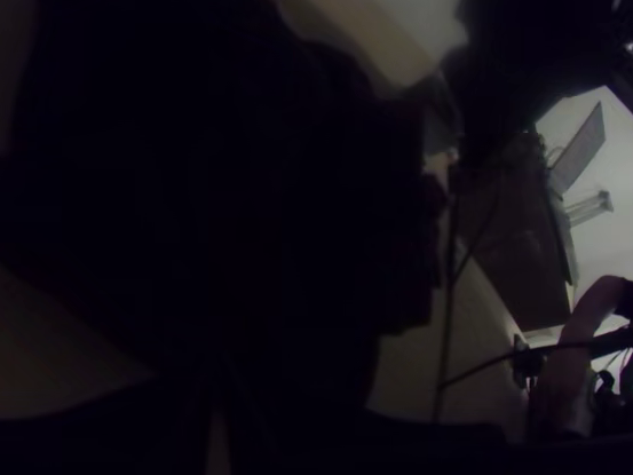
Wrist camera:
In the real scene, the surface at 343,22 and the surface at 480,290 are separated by 36.7 centimetres, point to point.
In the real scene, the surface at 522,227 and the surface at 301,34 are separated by 70.9 centimetres, point to point.
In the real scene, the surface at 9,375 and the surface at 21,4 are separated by 21.6 centimetres, point to point.
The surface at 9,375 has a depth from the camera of 12.0 centimetres.
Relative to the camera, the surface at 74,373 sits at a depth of 14.1 centimetres.
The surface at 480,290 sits 48.1 centimetres from the camera.
